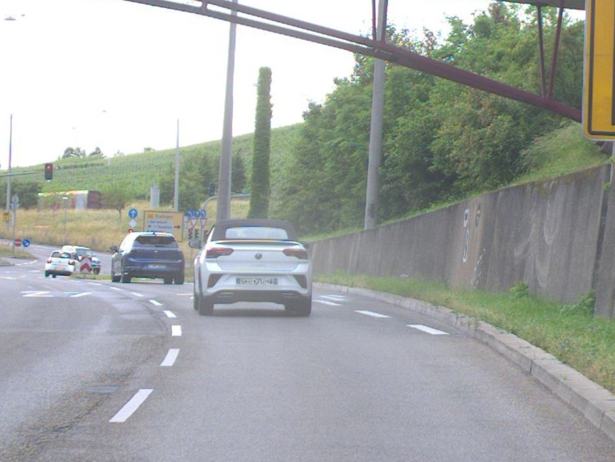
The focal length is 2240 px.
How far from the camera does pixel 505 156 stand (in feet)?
173

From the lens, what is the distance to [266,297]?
34.4 metres

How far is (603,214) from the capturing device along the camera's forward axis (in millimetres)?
30940

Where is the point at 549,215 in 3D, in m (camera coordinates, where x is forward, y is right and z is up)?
(36.71, 3.97, 0.24)

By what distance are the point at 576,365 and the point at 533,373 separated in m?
0.83

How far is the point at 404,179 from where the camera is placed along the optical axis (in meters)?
65.0

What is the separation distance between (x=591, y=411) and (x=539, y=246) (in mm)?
19785

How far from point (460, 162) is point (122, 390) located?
129 feet

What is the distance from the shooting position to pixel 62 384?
787 inches

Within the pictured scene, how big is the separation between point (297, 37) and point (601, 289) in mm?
15996

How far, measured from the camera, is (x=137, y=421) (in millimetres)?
16613

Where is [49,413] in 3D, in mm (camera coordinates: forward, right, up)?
(17465, -1998, -1399)

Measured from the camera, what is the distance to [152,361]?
23.3 meters

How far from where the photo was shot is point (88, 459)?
45.5 feet

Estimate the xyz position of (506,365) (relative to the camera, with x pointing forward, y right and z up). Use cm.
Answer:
(2303, 205, -138)

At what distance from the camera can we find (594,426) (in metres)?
16.6
